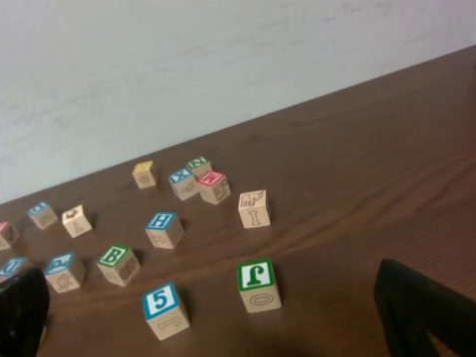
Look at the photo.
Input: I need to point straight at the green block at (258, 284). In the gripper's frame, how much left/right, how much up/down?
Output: Right 4.2cm, down 11.7cm.
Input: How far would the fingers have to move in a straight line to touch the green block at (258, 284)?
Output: Approximately 18.0cm.
